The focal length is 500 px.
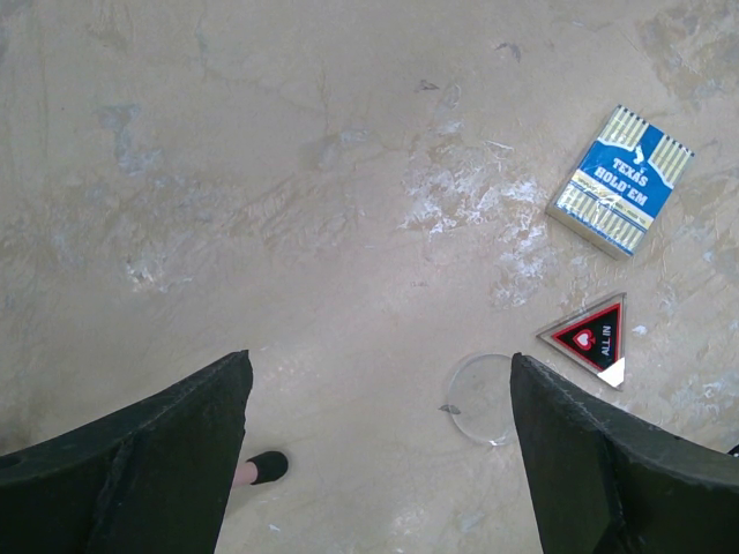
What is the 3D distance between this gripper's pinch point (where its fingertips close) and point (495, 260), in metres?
0.23

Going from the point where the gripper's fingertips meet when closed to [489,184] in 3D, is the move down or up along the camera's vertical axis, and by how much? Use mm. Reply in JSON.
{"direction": "up", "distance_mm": 94}

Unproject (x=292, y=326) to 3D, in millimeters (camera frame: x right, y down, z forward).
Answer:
(-54, 35, 359)

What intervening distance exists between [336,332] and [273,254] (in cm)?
7.3

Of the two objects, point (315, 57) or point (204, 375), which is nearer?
point (204, 375)

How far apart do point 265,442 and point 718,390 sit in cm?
32.9

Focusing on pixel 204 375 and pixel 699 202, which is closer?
pixel 204 375

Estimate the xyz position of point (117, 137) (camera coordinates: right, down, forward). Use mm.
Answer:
(-184, -102, 377)

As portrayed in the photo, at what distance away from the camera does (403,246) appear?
360 millimetres

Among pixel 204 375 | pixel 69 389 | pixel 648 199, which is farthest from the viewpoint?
pixel 69 389

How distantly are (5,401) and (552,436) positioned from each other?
1.300 ft

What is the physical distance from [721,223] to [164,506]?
1.321 feet

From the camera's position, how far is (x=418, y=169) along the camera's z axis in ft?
1.20

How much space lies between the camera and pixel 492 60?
14.51 inches

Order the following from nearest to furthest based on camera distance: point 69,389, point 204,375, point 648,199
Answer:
1. point 204,375
2. point 648,199
3. point 69,389

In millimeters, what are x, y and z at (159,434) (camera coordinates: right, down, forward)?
(-38, 29, 93)

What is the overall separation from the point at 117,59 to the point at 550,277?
0.36m

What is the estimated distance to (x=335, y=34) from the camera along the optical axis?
376mm

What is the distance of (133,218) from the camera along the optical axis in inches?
14.62

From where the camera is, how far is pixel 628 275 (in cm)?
34.9

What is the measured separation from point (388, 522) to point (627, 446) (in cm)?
30.5

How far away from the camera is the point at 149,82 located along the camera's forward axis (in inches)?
14.96

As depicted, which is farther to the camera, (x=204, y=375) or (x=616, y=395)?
(x=616, y=395)

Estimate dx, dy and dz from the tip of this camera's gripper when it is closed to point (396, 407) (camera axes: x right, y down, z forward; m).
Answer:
(0.016, 0.067, 0.202)

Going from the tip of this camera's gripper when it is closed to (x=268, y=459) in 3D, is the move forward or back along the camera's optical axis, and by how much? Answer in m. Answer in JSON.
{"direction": "forward", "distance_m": 0.187}

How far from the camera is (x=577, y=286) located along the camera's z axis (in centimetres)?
35.1

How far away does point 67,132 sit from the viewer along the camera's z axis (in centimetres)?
38.0
